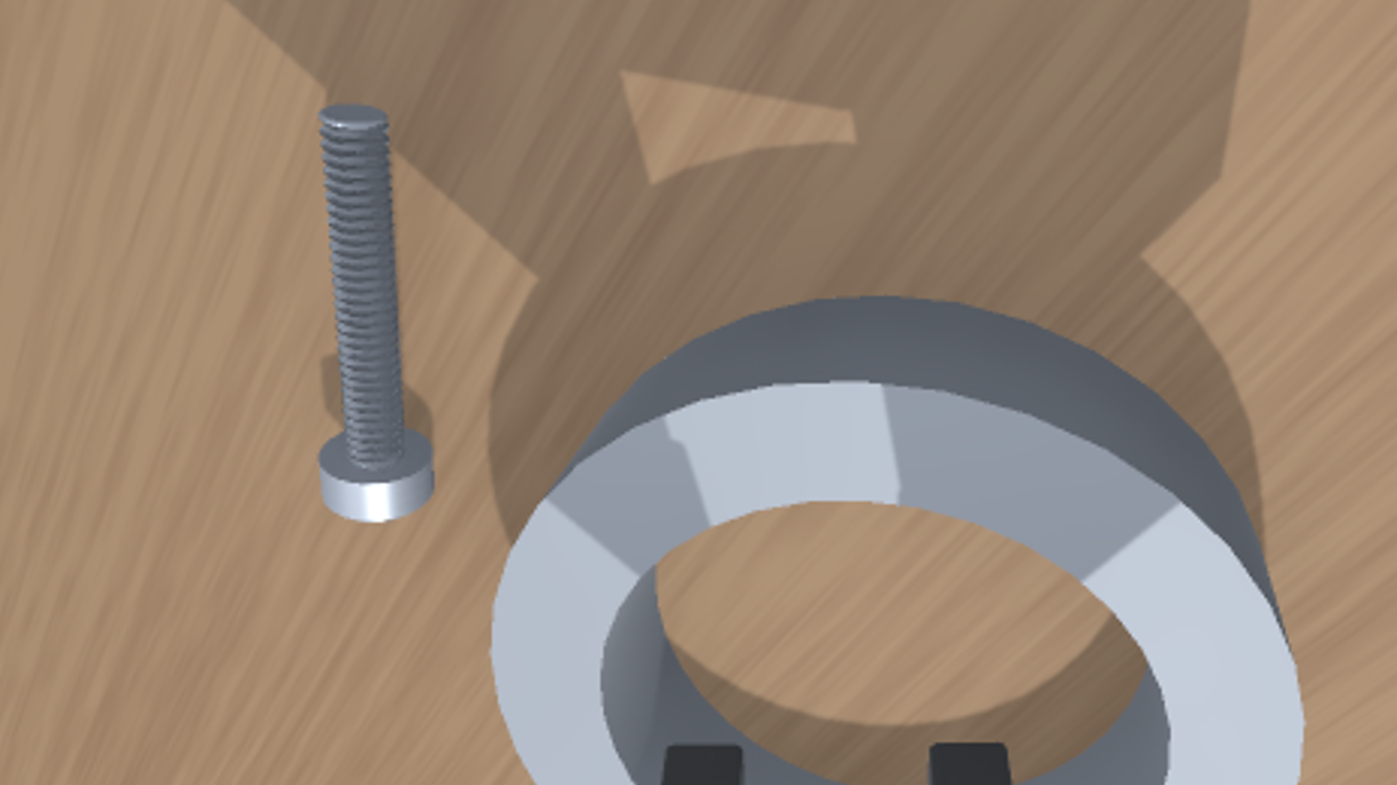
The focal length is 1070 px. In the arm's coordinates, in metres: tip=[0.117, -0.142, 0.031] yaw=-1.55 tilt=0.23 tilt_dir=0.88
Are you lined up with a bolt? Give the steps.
Bolt: at (366, 315)
Going straight down, the gripper lands at: (877, 573)
Offset right in the picture ≈ -0.066 m
Offset up in the picture ≈ 0.041 m
Picture right, in the arm's axes = (cos(yaw), sin(yaw)) = (cos(-1.55), sin(-1.55)) = (0.021, -1.000)
Picture up, in the arm's axes = (-sin(yaw), cos(yaw)) = (1.000, 0.021)
Move = offset right × picture right + offset up × picture up = -0.066 × (0.021, -1.000) + 0.041 × (1.000, 0.021) = (0.040, 0.067) m
Target = tip + move = (0.117, -0.142) + (0.040, 0.067) = (0.157, -0.075) m
Distance to move = √(0.040² + 0.067²) = 0.078 m
Lined up (within 0.02 m)? 0.078 ≥ 0.02, so no
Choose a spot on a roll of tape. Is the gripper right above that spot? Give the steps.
Roll of tape: at (951, 448)
Going straight down, the gripper lands at: (877, 573)
Offset right in the picture ≈ 0.012 m
Offset up in the picture ≈ 0.038 m
Picture right, in the arm's axes = (cos(yaw), sin(yaw)) = (cos(-1.55), sin(-1.55)) = (0.021, -1.000)
Picture up, in the arm's axes = (-sin(yaw), cos(yaw)) = (1.000, 0.021)
Move = offset right × picture right + offset up × picture up = 0.012 × (0.021, -1.000) + 0.038 × (1.000, 0.021) = (0.038, -0.011) m
Target = tip + move = (0.117, -0.142) + (0.038, -0.011) = (0.155, -0.153) m
Distance to move = √(0.038² + (-0.011)²) = 0.040 m
Lined up (within 0.02 m)? 0.040 ≥ 0.02, so no
